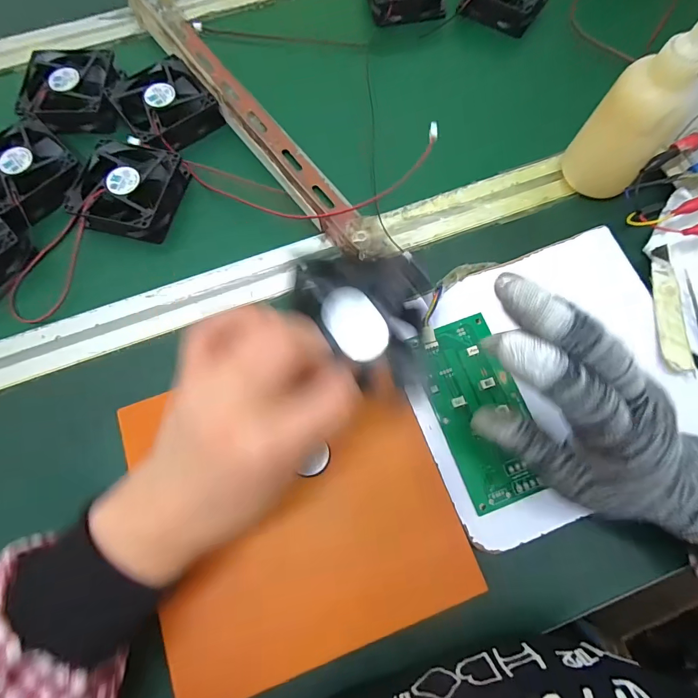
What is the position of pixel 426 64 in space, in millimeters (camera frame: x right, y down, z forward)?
(94, -340, 479)

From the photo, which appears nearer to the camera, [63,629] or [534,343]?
[534,343]

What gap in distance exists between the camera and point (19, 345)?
13.29 inches

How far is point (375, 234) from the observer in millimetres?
349

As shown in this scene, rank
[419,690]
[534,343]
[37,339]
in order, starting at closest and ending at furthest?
[534,343] < [419,690] < [37,339]

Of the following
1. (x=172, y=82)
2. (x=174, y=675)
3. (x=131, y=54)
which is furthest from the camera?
(x=131, y=54)

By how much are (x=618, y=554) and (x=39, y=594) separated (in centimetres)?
35.9

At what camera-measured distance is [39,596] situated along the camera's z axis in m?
0.193

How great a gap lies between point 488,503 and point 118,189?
1.284ft

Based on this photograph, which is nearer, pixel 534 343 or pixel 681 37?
pixel 534 343

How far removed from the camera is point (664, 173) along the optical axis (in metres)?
0.344

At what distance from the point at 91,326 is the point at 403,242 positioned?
27.2 centimetres

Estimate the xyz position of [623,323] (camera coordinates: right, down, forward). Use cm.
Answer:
(21.7, -2.0, 30.8)

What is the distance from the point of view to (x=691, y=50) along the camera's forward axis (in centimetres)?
25.5

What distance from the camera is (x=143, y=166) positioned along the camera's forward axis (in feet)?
1.199

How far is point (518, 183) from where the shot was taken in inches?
14.50

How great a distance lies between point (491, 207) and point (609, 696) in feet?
1.135

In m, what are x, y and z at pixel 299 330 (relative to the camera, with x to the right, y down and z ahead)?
(-0.024, -0.009, 0.195)

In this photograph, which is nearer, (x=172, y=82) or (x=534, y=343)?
(x=534, y=343)

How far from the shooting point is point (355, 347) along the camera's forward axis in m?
0.216

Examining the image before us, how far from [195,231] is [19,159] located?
0.522 feet

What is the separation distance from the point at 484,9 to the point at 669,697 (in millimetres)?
582

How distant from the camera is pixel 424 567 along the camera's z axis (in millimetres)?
274
